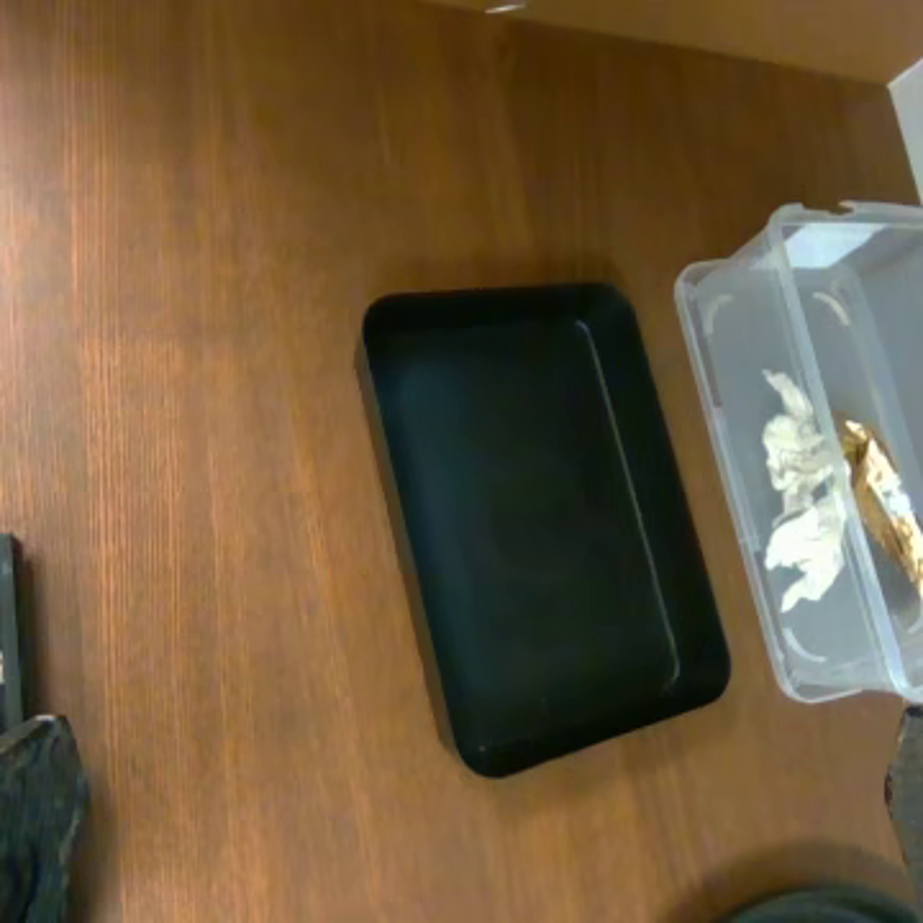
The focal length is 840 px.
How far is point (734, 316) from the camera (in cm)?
61.0
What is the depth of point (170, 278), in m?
0.459
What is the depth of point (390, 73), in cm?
55.3
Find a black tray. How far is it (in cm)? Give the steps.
Pixel: (547, 542)
Opposite edges: (477, 294), (601, 739)
Span in pixels = √((601 − 477)² + (739 − 294)²) = 462 px
True span ≈ 28.0 cm
Distance from the camera = focal length × true span / span in pixels = 840 × 28.0 / 462 = 50.9 cm
